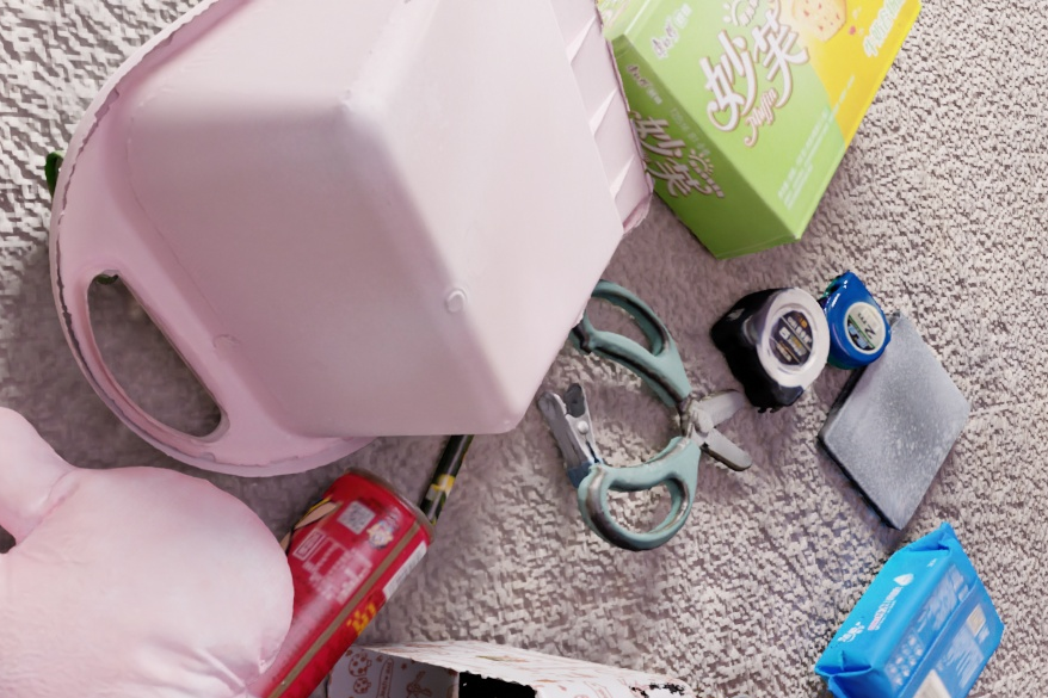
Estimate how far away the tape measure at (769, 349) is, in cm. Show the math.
Opposite edges: (741, 297), (801, 396)
Actual span parallel to the image plane ≈ 7.1 cm
Apparent span = √((801 − 741)² + (396 − 297)²) = 116 px
Focal length ≈ 1100 px
Depth = focal length × actual span / apparent span = 1100 × 7.1 / 116 = 67.3 cm
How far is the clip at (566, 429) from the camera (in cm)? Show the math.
Opposite edges: (543, 391), (581, 482)
Actual span parallel to the image plane ≈ 5.3 cm
Apparent span = √((581 − 543)² + (482 − 391)²) = 99 px
Depth = focal length × actual span / apparent span = 1100 × 5.3 / 99 = 58.9 cm
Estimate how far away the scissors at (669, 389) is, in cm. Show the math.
Opposite edges: (625, 287), (630, 550)
Actual span parallel to the image plane ≈ 14.6 cm
Apparent span = √((630 − 625)² + (550 − 287)²) = 263 px
Depth = focal length × actual span / apparent span = 1100 × 14.6 / 263 = 61.1 cm
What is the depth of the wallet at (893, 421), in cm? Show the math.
Opposite edges: (896, 314), (903, 528)
Actual span parallel to the image plane ≈ 14.6 cm
Apparent span = √((903 − 896)² + (528 − 314)²) = 214 px
Depth = focal length × actual span / apparent span = 1100 × 14.6 / 214 = 75.0 cm
